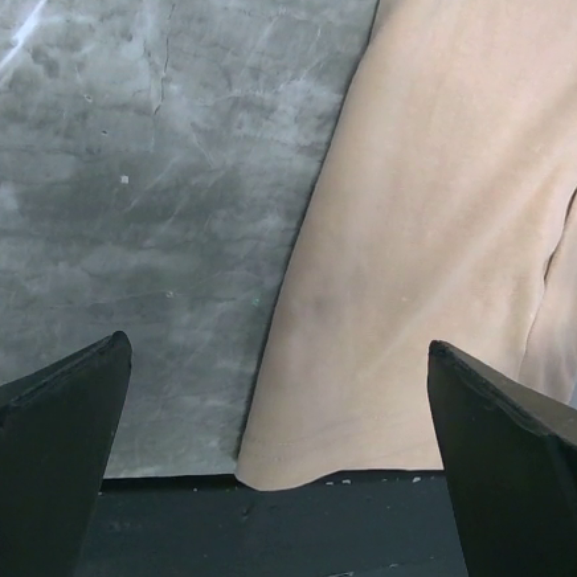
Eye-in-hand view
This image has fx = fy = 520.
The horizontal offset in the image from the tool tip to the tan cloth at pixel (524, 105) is 10.8cm to the right.
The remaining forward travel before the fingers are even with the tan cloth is 13.4cm.
